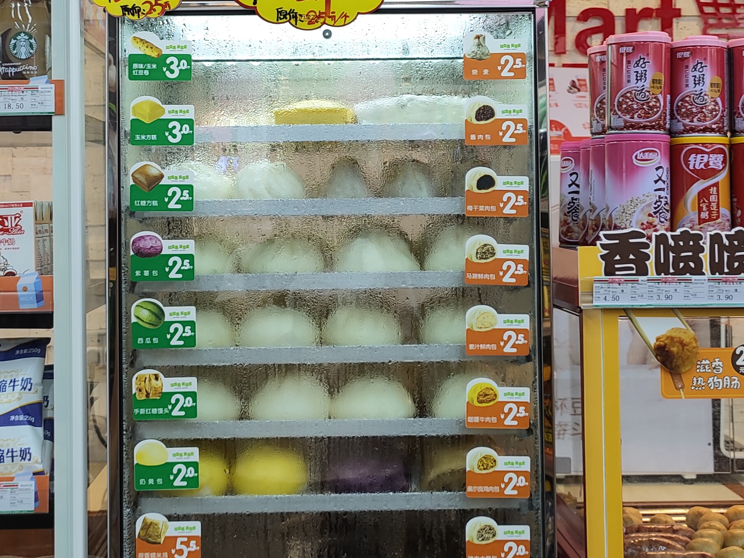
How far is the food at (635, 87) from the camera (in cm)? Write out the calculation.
Opposite edges: (638, 32), (638, 130)
True size ≈ 10.5 cm
Size in pixels = 130 − 32 = 98 px
Focal length ≈ 1190 px
Distance = focal length × true size ÷ size in pixels = 1190 × 10.5 ÷ 98 = 127.5 cm
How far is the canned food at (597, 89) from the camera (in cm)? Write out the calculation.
Opposite edges: (597, 45), (598, 136)
True size ≈ 10.5 cm
Size in pixels = √((598 − 597)² + (136 − 45)²) = 91 px
Distance = focal length × true size ÷ size in pixels = 1190 × 10.5 ÷ 91 = 137.3 cm
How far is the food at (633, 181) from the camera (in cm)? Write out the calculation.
Opposite edges: (636, 131), (638, 228)
True size ≈ 10.2 cm
Size in pixels = √((638 − 636)² + (228 − 131)²) = 97 px
Distance = focal length × true size ÷ size in pixels = 1190 × 10.2 ÷ 97 = 125.1 cm
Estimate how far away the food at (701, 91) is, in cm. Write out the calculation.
Opposite edges: (698, 35), (698, 134)
True size ≈ 10.5 cm
Size in pixels = 134 − 35 = 99 px
Distance = focal length × true size ÷ size in pixels = 1190 × 10.5 ÷ 99 = 126.2 cm
